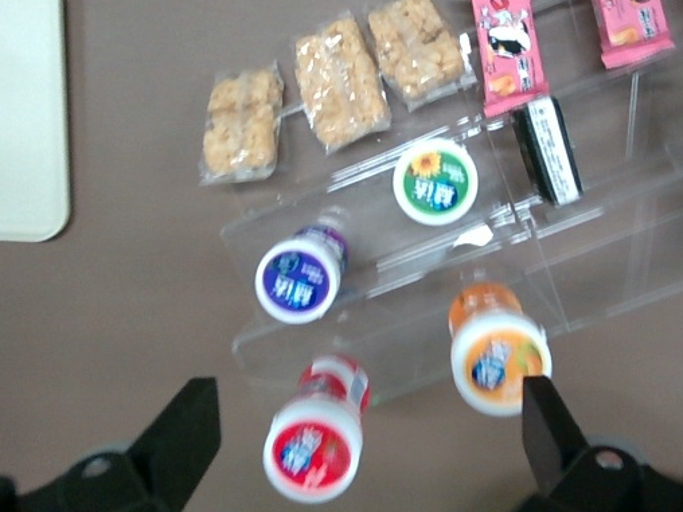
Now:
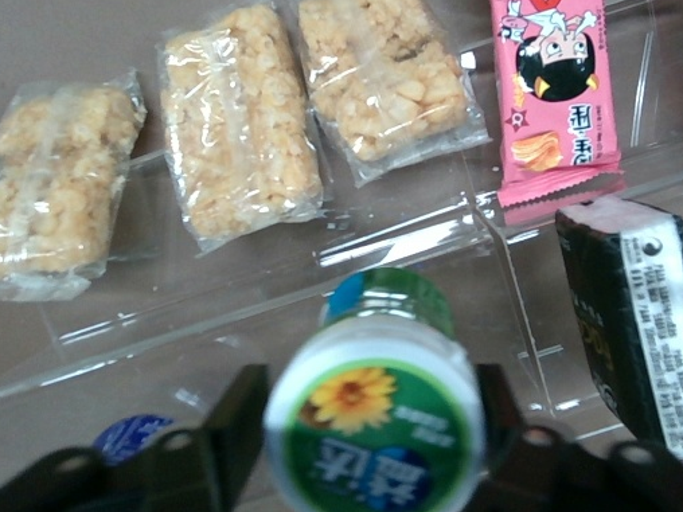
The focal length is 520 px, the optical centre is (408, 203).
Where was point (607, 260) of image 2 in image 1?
[524, 118]
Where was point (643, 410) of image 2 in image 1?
[546, 184]
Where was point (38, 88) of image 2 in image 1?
[224, 73]
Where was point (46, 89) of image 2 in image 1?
[229, 74]
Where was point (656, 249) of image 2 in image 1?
[543, 111]
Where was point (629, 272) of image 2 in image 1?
[534, 122]
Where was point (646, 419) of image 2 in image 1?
[547, 189]
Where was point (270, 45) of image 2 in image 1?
[356, 39]
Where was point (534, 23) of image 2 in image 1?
[495, 18]
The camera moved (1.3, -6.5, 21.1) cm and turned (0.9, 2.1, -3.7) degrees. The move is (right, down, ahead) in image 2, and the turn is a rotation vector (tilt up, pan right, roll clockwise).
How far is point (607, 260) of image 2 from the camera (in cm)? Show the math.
In image 1: (524, 118)
Lens distortion: small
Without the rotation = (524, 118) rotated by (-0.9, -2.1, 3.7) degrees = (509, 134)
Shift in y = 134 - 260 = -126 px
Pixels from centre = 134 - 203 = -69 px
Depth = (focal length * move down - pixels from centre * move ahead) / shift = (520 * (-6.5) - (-69) * 21.1) / (-126) = (-3380 - (-1455.9)) / (-126) = -1924.1 / (-126) = 15.3 cm
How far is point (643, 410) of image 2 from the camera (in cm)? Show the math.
In image 1: (546, 184)
Lens distortion: small
Without the rotation = (546, 184) rotated by (-0.9, -2.1, 3.7) degrees = (526, 201)
Shift in y = 201 - 410 = -209 px
Pixels from centre = 201 - 203 = -2 px
Depth = (focal length * move down - pixels from centre * move ahead) / shift = (520 * (-6.5) - (-2) * 21.1) / (-209) = (-3380 - (-42.2)) / (-209) = -3337.8 / (-209) = 16.0 cm
